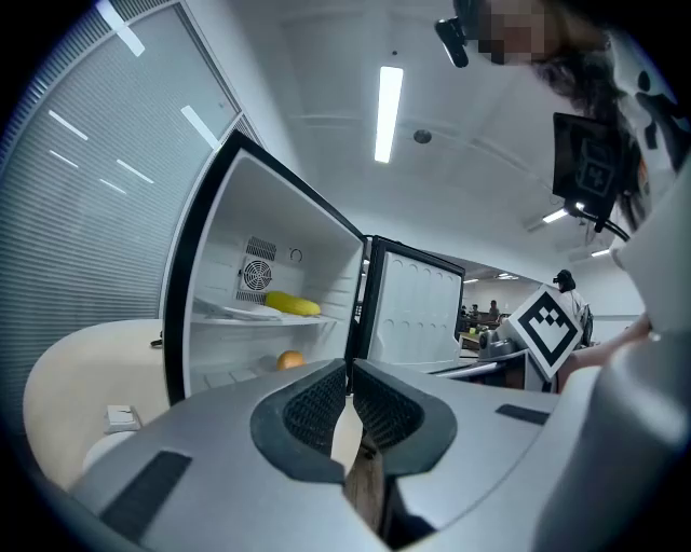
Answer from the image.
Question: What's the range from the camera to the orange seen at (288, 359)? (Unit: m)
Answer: 0.361 metres.

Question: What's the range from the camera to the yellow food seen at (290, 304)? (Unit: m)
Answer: 0.402 metres.

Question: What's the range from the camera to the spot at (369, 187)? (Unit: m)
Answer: 2.851 metres.

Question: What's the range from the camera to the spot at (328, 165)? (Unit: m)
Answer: 2.846 metres.

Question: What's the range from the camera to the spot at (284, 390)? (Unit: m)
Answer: 0.062 metres.

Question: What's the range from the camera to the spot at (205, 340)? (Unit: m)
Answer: 0.288 metres.

